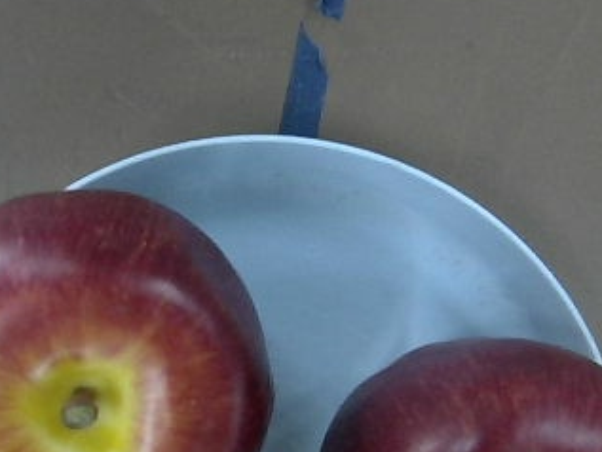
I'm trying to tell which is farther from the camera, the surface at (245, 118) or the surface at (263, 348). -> the surface at (245, 118)
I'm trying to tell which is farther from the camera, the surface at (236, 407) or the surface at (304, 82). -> the surface at (304, 82)
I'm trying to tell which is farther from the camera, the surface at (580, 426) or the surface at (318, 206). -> the surface at (318, 206)
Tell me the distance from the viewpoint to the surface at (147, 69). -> about 22.8 cm
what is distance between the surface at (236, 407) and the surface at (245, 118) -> about 9.1 cm
